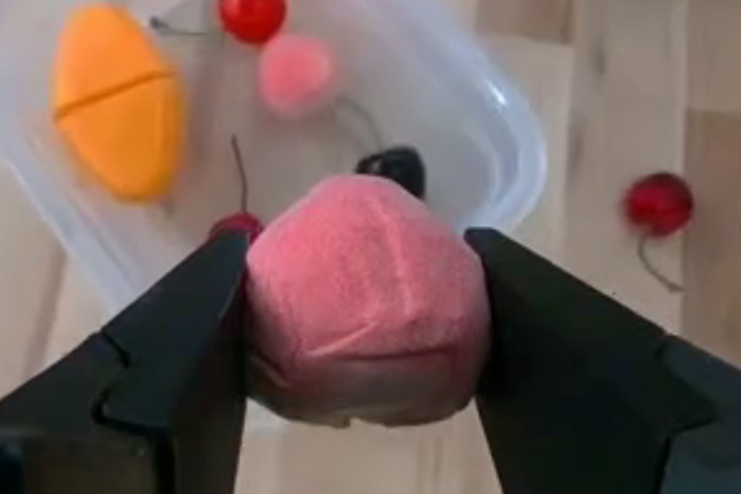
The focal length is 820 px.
If the photo were rotated 180 degrees, which side would the red berry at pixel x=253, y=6 end up on, right or left?
Answer:
Right
Which way should the camera pan to push the red berry further from the centre of the view, right or left?
Answer:
Right
